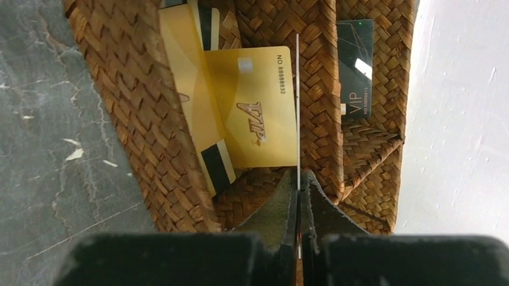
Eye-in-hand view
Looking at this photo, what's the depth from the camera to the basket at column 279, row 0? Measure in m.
0.177
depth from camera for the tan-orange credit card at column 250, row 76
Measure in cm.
19.4
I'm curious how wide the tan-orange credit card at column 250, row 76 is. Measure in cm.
5.0
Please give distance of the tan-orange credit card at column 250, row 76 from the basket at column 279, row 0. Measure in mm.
46
